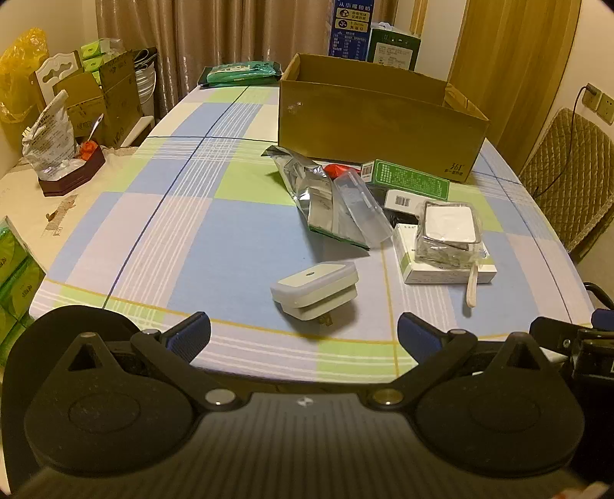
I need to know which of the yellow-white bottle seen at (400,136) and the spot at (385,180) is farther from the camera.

I can't see the yellow-white bottle here.

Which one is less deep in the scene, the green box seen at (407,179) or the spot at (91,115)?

The green box seen at (407,179)

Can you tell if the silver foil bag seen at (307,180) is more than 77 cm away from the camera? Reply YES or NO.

NO

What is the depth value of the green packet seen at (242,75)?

59.7 cm

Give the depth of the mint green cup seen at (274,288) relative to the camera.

I can't find the mint green cup in this picture.

